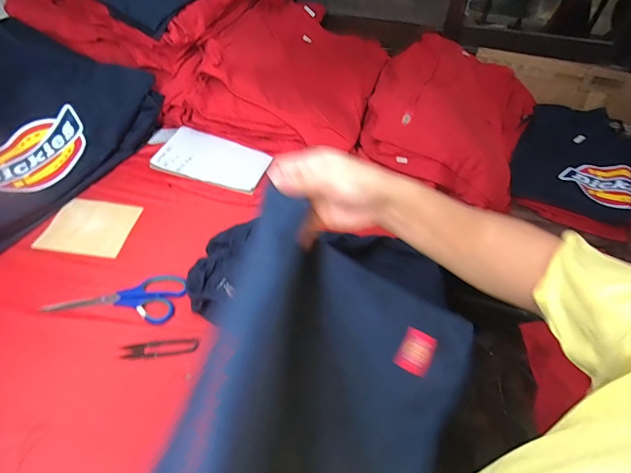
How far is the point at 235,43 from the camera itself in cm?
82.8

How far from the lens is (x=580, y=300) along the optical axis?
27.7 centimetres

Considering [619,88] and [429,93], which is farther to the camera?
[619,88]

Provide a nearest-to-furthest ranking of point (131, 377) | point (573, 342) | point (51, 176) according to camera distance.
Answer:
point (573, 342) < point (131, 377) < point (51, 176)

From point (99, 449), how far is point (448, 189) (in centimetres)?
71.8

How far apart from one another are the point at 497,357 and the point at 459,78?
42.87 inches

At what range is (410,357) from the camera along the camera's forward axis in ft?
1.200

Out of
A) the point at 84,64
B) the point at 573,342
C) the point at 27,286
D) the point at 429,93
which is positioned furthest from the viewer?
the point at 429,93

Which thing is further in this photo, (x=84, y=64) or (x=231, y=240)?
(x=84, y=64)

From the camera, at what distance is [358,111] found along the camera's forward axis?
0.795 meters

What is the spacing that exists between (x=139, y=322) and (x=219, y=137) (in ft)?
1.356

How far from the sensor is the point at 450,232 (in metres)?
0.346

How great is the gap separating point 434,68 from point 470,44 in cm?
31.2

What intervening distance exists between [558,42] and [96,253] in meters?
1.266

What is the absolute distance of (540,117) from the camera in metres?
0.877

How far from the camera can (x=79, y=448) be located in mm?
421

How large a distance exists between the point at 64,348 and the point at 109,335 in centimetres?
5.2

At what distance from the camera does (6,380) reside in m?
0.458

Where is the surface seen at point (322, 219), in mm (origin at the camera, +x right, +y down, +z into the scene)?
(8, -18, 358)

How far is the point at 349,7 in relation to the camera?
138.0 centimetres

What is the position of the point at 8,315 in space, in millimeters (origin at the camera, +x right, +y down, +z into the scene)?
(-414, 107, 509)

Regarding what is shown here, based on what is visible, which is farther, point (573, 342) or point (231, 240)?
point (231, 240)

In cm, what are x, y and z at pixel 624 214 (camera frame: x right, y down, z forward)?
(66.5, -4.8, 73.5)
